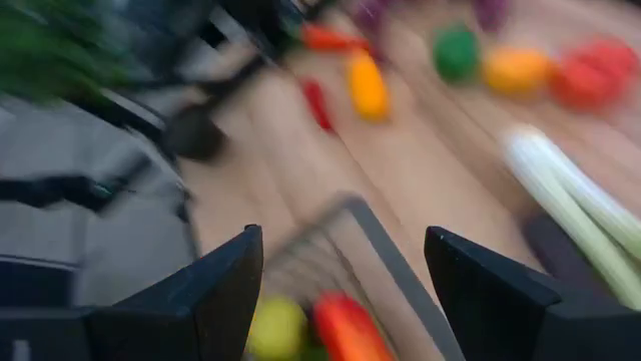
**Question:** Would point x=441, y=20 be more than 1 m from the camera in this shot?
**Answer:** No.

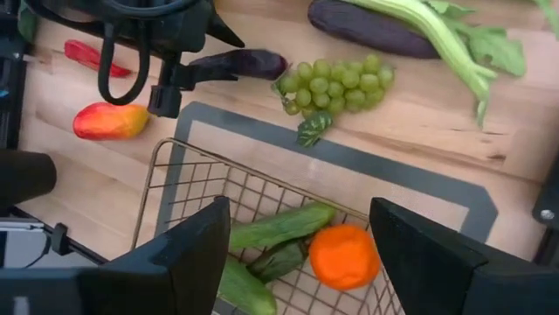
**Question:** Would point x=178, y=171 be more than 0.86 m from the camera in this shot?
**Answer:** No.

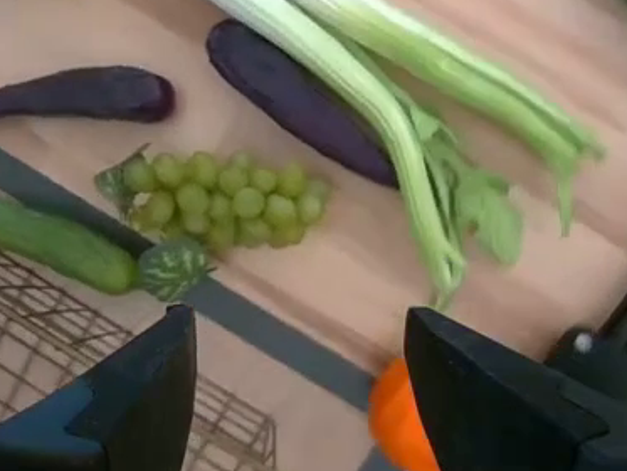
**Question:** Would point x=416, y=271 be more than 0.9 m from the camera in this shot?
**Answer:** No.

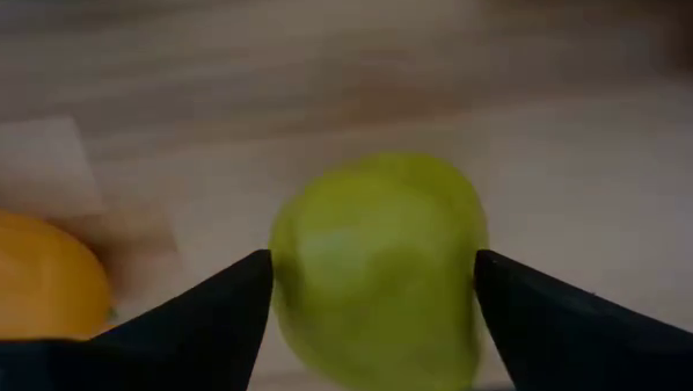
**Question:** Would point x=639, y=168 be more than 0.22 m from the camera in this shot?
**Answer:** No.

